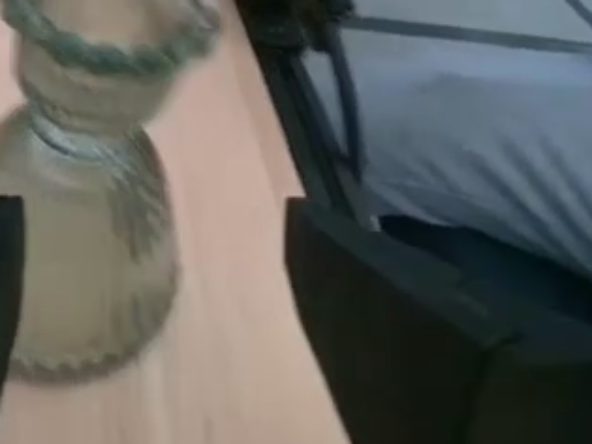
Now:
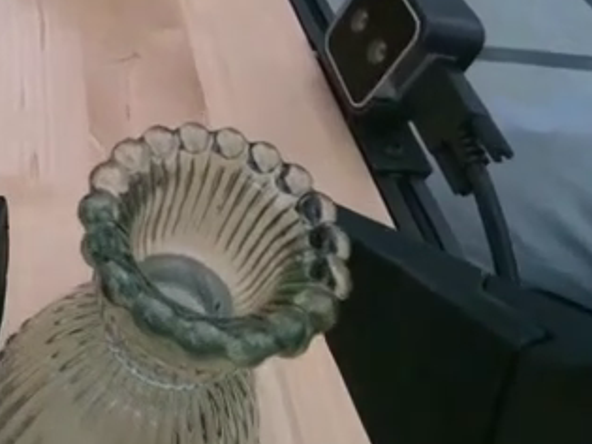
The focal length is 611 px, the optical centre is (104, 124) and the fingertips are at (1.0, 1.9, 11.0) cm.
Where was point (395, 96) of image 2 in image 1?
out of view
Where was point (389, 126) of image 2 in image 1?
[272, 8]
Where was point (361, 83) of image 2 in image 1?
out of view
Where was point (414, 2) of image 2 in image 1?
out of view
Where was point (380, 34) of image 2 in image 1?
out of view
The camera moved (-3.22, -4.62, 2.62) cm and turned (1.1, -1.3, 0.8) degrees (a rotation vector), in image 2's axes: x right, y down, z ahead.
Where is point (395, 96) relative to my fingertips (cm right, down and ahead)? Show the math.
Match in image 1: out of view, so can't triangulate
Depth ≈ 22.1 cm
Right of the camera = (x − centre x) × depth ÷ focal length = (395 − 104) × 22.1 ÷ 611 = 10.5 cm
Down from the camera = (y − centre y) × depth ÷ focal length = (96 − 124) × 22.1 ÷ 611 = -1.0 cm
From the fingertips = (right, down, depth) − fingertips = (10.5, -1.0, 22.1) − (1.0, 1.9, 11.0) = (9.5, -2.9, 11.1) cm
Would the fingertips close on that exact spot? no
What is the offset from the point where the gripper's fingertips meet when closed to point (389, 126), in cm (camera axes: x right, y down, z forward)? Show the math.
Match in image 1: (272, 8)
Lens distortion: small
With the camera's turn undone = (272, 8) rotated by (-1.1, 1.3, -0.8) degrees = (285, 17)
Disparity in y = 17 − 126 = -109 px
Pixels from centre = 17 − 124 = -107 px
Depth = (focal length × move down − pixels from centre × move ahead) ÷ disparity = (611 × (-4.62) − (-107) × 2.62) ÷ (-109) = (-2822.82 − (-280.34)) ÷ (-109) = -2542.48 ÷ (-109) = 23.3 cm
Right of the camera = (x − centre x) × depth ÷ focal length = (389 − 104) × 23.3 ÷ 611 = 10.9 cm
Down from the camera = (y − centre y) × depth ÷ focal length = (126 − 124) × 23.3 ÷ 611 = 0.1 cm
From the fingertips = (right, down, depth) − fingertips = (10.9, 0.1, 23.3) − (1.0, 1.9, 11.0) = (9.9, -1.8, 12.3) cm
Would the fingertips close on that exact spot? no
